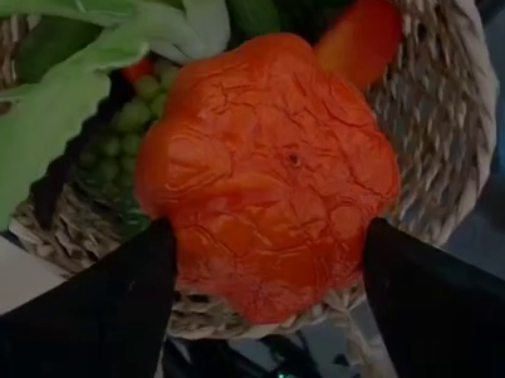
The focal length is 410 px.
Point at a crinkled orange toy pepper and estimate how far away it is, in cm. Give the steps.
Pixel: (268, 176)
Edges: (206, 59), (323, 293)
Size in the image = sqrt((323 - 206)^2 + (293 - 59)^2) = 262 px
Actual size: about 6.9 cm
Distance = focal length * actual size / size in the image = 410 * 6.9 / 262 = 10.8 cm
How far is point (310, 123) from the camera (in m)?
0.11
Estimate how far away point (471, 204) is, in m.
0.23
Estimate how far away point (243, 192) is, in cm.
9.9
